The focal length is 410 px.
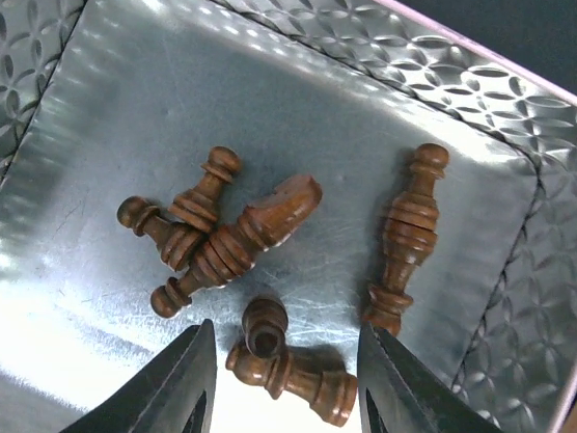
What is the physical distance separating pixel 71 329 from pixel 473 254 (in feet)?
0.47

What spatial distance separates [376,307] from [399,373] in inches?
2.60

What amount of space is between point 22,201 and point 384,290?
0.12 m

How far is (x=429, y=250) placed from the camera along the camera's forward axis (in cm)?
12.9

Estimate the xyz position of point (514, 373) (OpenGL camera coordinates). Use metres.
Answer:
(0.067, -0.046, -0.121)

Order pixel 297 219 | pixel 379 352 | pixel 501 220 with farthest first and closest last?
1. pixel 501 220
2. pixel 297 219
3. pixel 379 352

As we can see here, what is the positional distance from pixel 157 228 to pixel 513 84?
109mm

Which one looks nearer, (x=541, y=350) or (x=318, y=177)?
(x=541, y=350)

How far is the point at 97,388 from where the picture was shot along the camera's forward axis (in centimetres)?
13.8

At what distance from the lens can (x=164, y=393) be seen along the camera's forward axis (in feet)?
0.20

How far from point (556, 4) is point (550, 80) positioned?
28 millimetres

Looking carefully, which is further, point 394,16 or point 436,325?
point 436,325

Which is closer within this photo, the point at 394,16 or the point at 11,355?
the point at 394,16

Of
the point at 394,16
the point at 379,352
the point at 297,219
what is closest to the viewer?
the point at 379,352

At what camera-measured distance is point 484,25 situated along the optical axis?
14.7 cm

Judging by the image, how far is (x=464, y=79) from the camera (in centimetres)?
11.5

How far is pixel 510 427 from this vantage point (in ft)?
0.37

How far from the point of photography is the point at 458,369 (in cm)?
14.6

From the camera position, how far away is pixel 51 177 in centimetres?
13.5

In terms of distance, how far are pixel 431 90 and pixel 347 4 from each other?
0.04 meters

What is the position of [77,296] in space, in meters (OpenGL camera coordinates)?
(-0.072, -0.027, -0.137)

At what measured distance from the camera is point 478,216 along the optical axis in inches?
5.74

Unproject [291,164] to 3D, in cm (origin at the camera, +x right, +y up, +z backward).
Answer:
(0.1, 1.8, -14.1)
